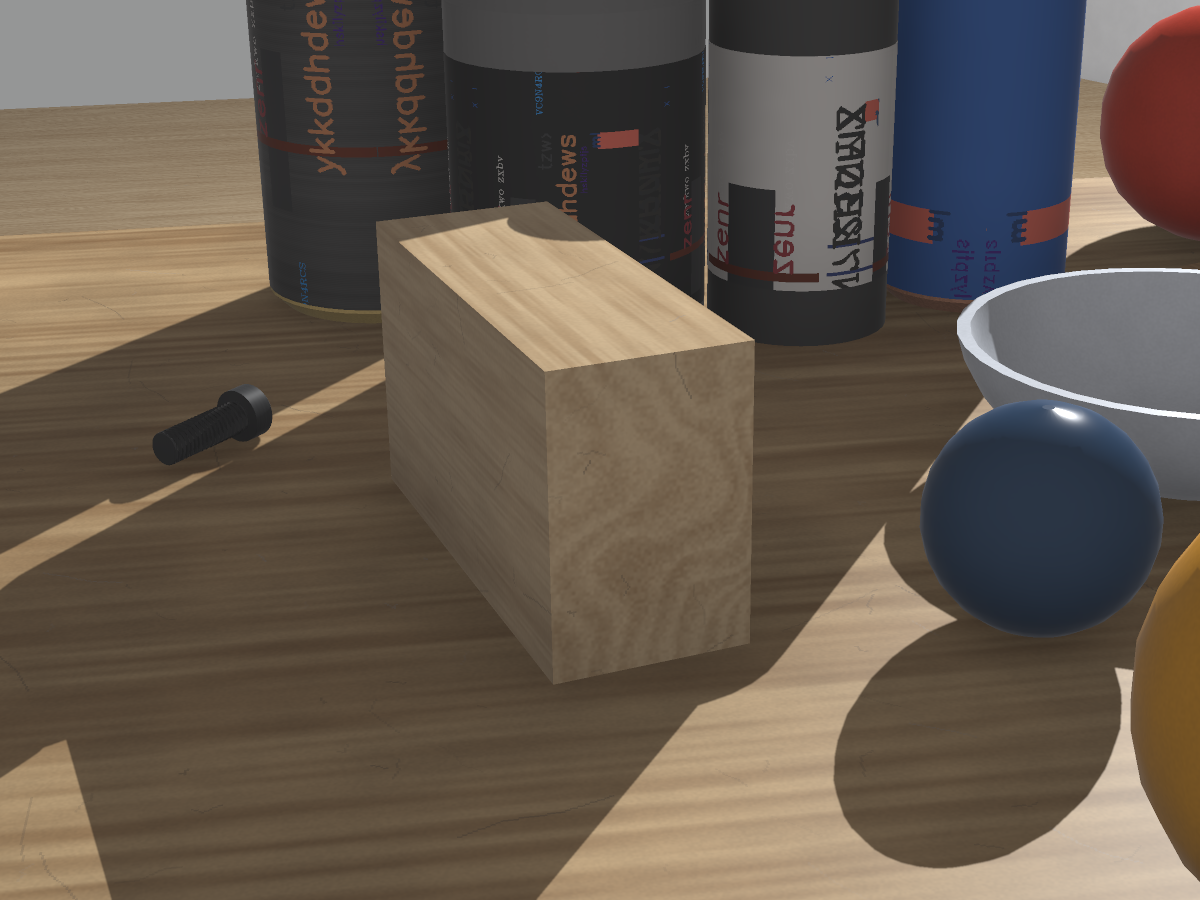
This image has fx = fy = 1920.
The range from the camera to the bolt at 216,425 is 43.2 cm.
The range from the camera to the block at 570,435 is 32.0 cm.
The range from the camera to the point at 736,439 is 33.3 cm.
The range from the camera to the point at 854,217 is 49.0 cm.
The range from the camera to the ball at 1041,518 is 32.5 cm.
The range from the camera to the point at 673,236 is 46.6 cm.
The estimated depth of the point at 444,161 from the camera is 50.9 cm.
